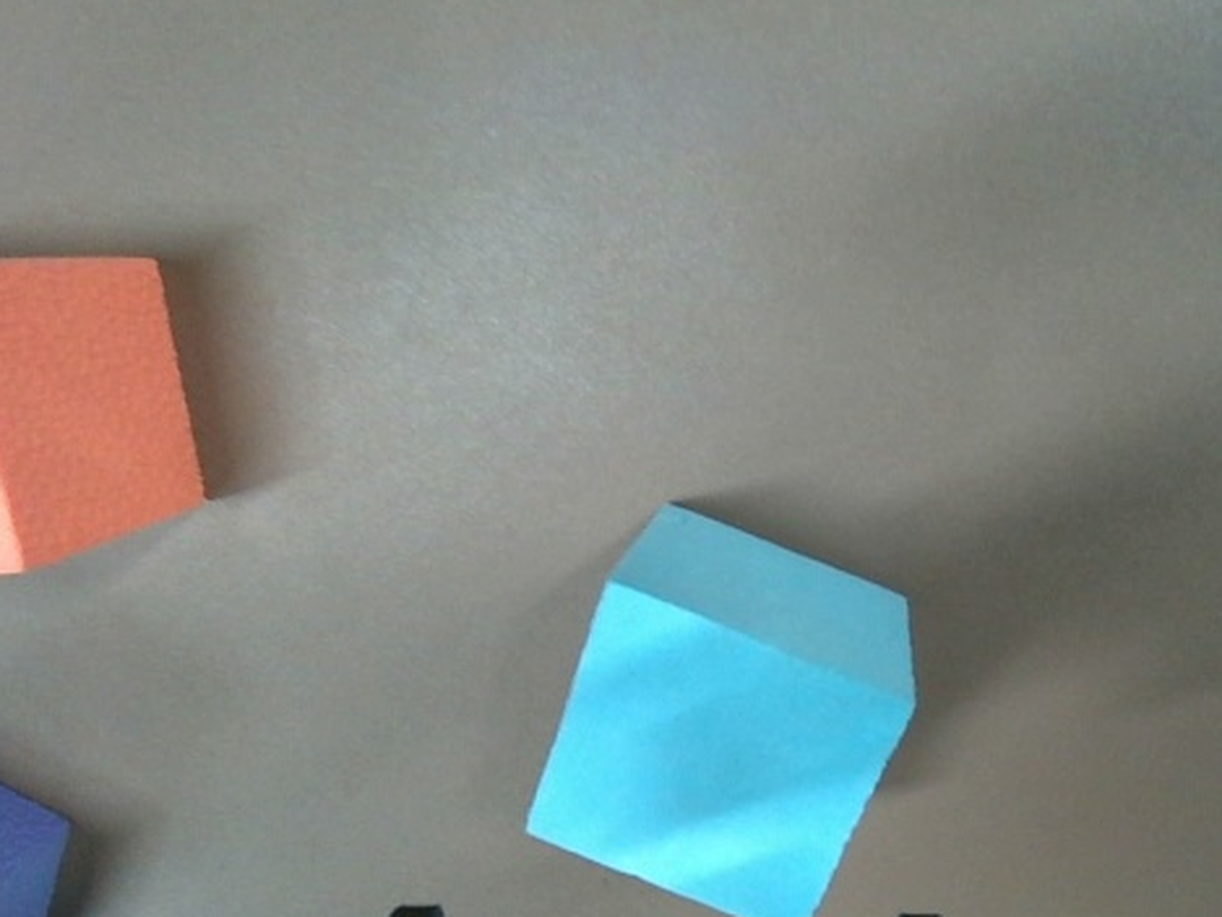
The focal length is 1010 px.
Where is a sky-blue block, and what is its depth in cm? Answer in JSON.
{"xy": [730, 748], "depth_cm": 19.2}
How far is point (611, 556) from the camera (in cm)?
24.6
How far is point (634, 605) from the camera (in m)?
0.186
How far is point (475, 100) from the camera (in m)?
0.215
